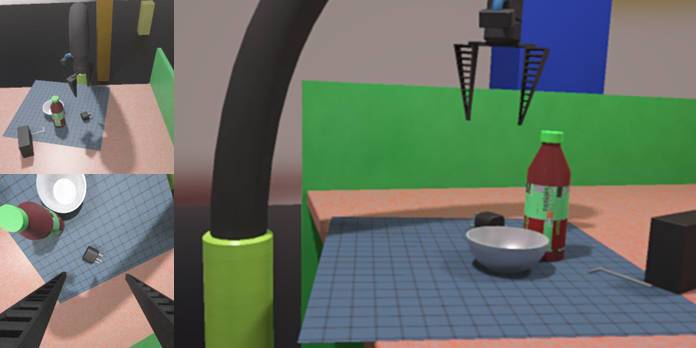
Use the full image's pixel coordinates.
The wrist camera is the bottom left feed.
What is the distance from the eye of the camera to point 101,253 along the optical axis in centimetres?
32.1

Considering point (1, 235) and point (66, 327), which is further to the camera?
point (66, 327)

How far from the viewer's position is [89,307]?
374mm

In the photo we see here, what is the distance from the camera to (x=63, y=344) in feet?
1.377

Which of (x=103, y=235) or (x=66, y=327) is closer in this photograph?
(x=103, y=235)

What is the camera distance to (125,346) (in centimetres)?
42.4

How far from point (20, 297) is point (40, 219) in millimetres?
306

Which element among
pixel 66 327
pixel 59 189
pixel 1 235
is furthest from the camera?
pixel 66 327

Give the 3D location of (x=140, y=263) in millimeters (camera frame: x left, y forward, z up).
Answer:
(-163, 330, -9)

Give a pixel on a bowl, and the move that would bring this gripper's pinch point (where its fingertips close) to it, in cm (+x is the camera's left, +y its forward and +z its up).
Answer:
(61,191), offset (7.4, 12.7, 19.3)

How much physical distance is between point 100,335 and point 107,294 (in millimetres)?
175

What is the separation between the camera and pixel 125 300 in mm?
367

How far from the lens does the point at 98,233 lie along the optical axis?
1.000 ft

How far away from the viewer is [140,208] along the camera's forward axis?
28.7 cm

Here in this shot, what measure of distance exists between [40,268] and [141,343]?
456 mm

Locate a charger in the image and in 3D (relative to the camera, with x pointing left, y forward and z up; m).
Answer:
(91, 255), at (-0.013, 0.289, 0.015)

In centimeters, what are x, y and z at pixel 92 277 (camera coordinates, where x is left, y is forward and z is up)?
(-1.7, 34.3, -5.3)

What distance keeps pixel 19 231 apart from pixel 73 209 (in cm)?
14.6

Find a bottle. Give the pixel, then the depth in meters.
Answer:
(33,220), 0.154 meters

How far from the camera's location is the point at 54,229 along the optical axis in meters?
0.214
